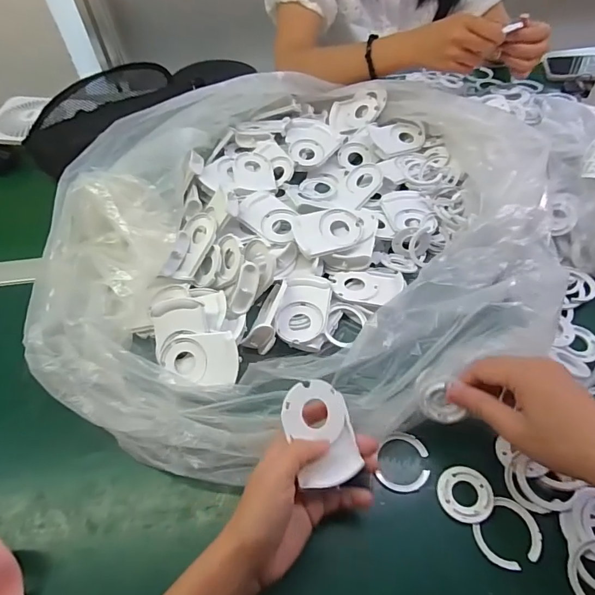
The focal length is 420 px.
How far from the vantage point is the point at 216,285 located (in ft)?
1.60

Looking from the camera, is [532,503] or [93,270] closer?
[532,503]

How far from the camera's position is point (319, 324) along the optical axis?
0.45 m

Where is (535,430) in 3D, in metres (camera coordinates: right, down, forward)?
(0.166, 0.093, 0.293)

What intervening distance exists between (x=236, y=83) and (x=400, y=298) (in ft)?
1.39

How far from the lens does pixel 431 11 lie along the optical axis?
864 millimetres

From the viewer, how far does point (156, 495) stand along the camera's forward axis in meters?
0.37

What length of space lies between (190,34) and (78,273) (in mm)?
1328

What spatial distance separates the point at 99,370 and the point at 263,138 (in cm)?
42.3

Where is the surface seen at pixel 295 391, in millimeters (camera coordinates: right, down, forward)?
(-2, 77, 343)

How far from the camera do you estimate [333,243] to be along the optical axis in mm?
498

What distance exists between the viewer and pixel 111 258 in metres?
0.44

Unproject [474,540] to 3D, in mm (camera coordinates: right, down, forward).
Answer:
(143, 197, 339)

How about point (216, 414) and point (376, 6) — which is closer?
point (216, 414)

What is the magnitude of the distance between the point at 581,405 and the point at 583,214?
1.006ft

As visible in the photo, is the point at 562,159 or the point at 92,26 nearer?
the point at 562,159

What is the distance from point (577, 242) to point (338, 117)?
1.323 ft

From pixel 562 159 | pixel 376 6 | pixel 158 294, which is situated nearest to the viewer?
pixel 158 294

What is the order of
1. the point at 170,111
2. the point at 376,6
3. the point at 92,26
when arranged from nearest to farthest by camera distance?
the point at 170,111, the point at 92,26, the point at 376,6

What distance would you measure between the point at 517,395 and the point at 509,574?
14.3 centimetres

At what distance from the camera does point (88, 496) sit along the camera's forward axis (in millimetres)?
378

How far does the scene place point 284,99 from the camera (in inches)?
27.34

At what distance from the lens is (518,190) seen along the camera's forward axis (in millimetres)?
477
